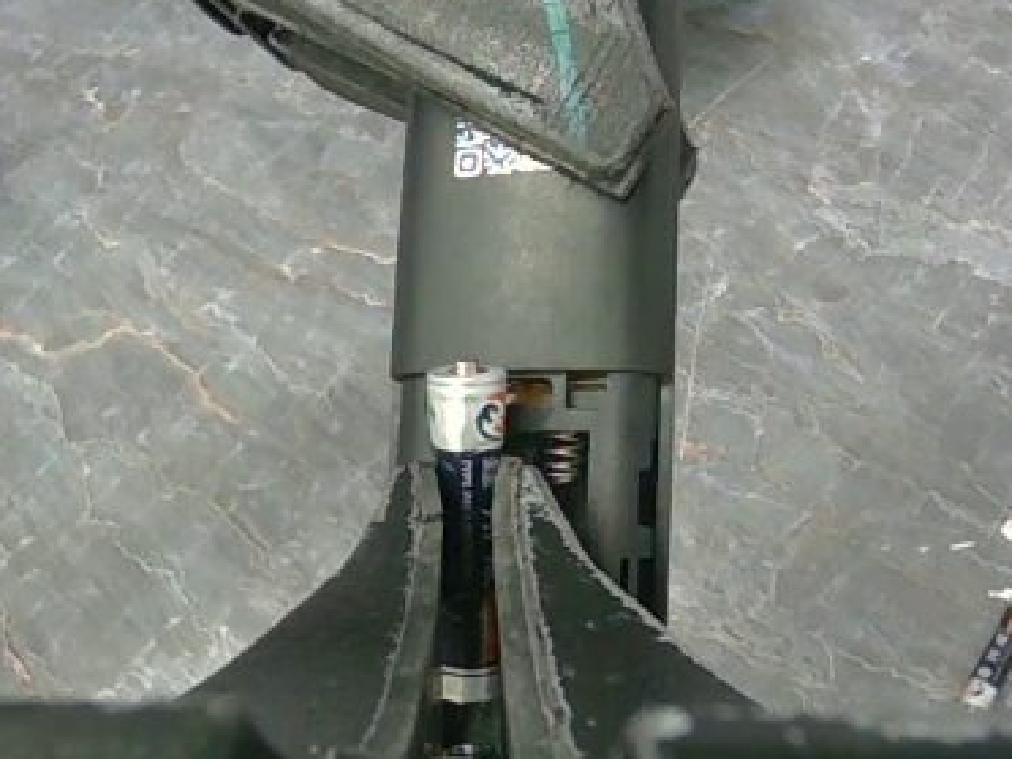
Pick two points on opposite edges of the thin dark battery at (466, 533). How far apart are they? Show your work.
Actual size ≈ 4.0 cm
Opposite edges: (466, 363), (466, 700)
Size in the image = 700 − 363 = 337 px
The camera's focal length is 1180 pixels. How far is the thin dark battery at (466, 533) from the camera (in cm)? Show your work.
Distance = focal length × actual size / size in the image = 1180 × 4.0 / 337 = 14.0 cm
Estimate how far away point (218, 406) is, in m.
0.490
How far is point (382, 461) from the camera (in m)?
0.464
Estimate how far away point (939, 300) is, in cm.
46.3
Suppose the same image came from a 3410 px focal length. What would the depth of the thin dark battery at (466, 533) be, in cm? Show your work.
Distance = focal length × actual size / size in the image = 3410 × 4.0 / 337 = 40.5 cm
